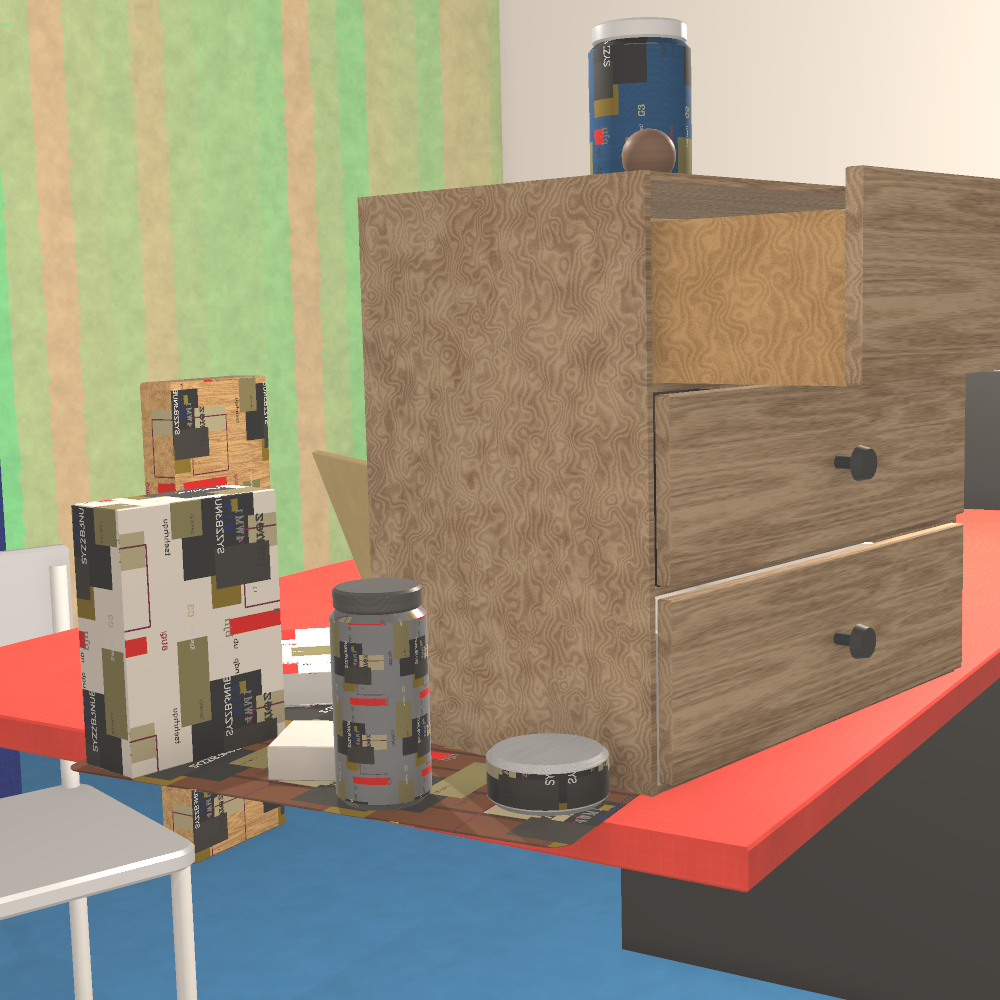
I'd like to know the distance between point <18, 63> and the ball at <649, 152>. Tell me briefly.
Somewhere around 3.748m.
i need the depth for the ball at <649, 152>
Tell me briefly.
Close to 1.104m.
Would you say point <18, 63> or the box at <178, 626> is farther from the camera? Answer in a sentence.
It's point <18, 63>.
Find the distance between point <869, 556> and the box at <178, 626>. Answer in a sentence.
The distance is about 0.550m.
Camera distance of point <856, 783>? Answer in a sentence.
I'd say 1.129m.
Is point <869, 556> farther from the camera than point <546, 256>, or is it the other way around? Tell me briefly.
Point <869, 556>, by depth.
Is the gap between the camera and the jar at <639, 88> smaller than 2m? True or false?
True
